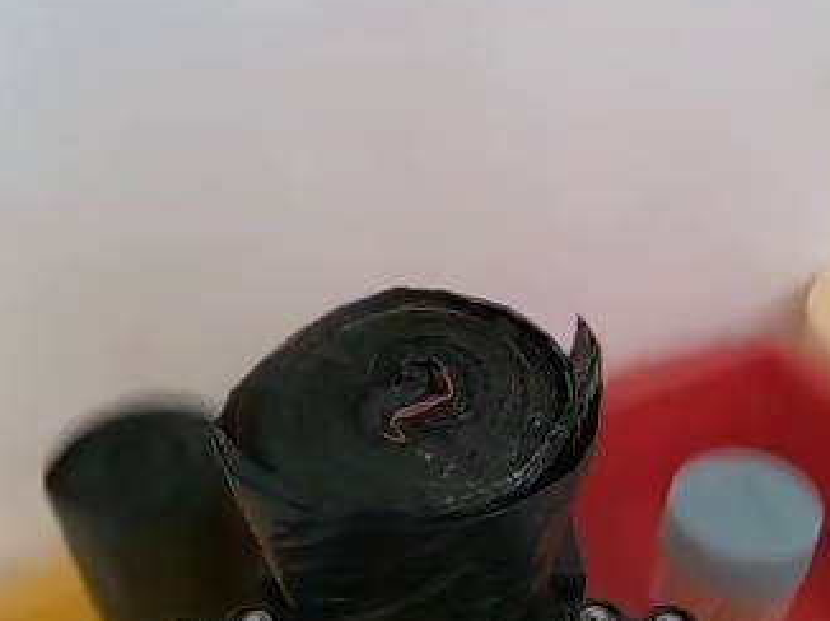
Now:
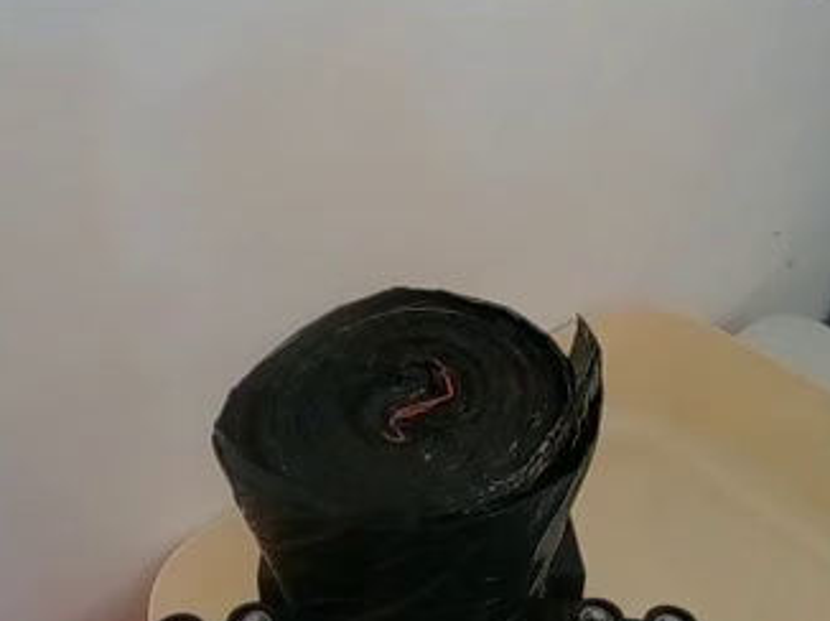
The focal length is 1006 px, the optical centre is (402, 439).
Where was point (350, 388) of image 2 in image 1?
moved
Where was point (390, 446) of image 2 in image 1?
moved
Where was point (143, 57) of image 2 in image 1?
out of view
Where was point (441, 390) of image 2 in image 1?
moved
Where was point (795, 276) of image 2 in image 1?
out of view
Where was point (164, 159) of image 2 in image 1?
out of view
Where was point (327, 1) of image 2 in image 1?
out of view
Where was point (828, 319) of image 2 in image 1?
out of view
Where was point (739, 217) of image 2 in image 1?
out of view
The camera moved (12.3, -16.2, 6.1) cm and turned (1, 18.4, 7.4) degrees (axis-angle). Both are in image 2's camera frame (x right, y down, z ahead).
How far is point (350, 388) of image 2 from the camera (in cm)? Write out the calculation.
In image 1: it moved, so can't triangulate
Estimated depth ≈ 14.1 cm
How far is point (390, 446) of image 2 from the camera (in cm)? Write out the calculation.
In image 1: it moved, so can't triangulate
Estimated depth ≈ 13.6 cm
